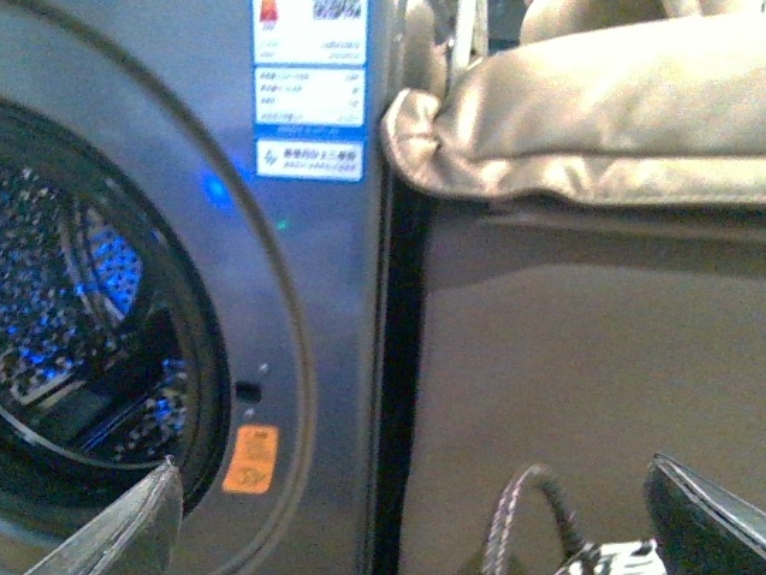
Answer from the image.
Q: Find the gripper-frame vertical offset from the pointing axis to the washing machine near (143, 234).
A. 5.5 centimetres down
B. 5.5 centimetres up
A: A
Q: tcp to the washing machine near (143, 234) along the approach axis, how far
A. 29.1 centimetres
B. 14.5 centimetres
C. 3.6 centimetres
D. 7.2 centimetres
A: A
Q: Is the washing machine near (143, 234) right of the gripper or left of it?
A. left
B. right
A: A
